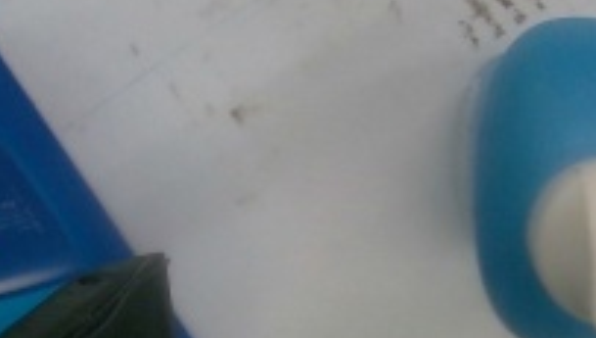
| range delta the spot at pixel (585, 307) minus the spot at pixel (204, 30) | -21 cm |
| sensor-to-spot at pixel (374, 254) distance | 31 cm |
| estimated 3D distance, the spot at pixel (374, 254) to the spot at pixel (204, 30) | 13 cm |
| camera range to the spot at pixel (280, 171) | 32 cm |
